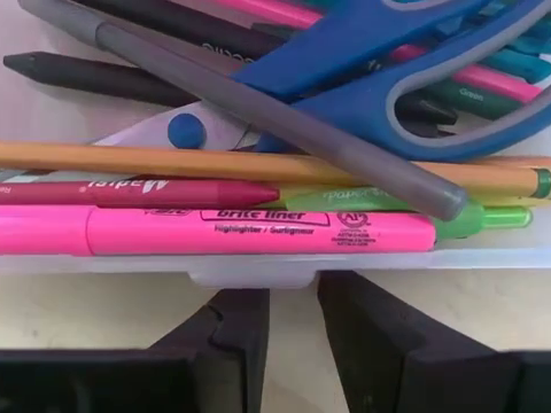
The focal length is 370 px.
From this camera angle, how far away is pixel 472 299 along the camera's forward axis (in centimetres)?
11.1

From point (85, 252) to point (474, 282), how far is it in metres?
0.10

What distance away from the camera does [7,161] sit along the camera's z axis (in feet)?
0.27

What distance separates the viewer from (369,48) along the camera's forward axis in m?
0.09

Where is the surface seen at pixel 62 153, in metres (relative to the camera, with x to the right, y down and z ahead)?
(-0.049, -0.012, 0.084)

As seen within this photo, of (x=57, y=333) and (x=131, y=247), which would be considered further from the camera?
(x=57, y=333)

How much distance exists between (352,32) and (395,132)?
2.5 cm

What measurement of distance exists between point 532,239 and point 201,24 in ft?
0.39

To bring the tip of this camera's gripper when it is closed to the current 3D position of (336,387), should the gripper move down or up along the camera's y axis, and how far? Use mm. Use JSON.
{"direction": "down", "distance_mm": 31}

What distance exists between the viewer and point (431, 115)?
0.10 metres

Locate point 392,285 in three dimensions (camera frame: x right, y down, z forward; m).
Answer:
(0.034, 0.023, 0.112)

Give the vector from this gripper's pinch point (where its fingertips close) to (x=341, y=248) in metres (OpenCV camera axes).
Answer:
(0.008, -0.010, -0.028)

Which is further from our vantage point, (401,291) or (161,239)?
(401,291)

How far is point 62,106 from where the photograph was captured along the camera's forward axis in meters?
0.12

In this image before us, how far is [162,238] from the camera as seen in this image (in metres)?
0.08

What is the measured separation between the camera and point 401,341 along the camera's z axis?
63 mm

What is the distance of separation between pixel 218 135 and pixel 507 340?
99mm

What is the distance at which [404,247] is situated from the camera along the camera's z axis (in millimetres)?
83

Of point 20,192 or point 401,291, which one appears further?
point 401,291

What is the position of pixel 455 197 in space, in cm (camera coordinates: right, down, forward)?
(3.5, -0.2, 7.5)

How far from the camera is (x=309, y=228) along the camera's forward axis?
7.9 cm

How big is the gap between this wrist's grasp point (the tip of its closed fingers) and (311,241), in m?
0.03

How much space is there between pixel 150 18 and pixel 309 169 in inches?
2.54

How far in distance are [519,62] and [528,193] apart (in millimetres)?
37

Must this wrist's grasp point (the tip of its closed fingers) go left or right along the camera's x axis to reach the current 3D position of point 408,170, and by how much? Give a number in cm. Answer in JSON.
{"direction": "right", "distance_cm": 2.1}
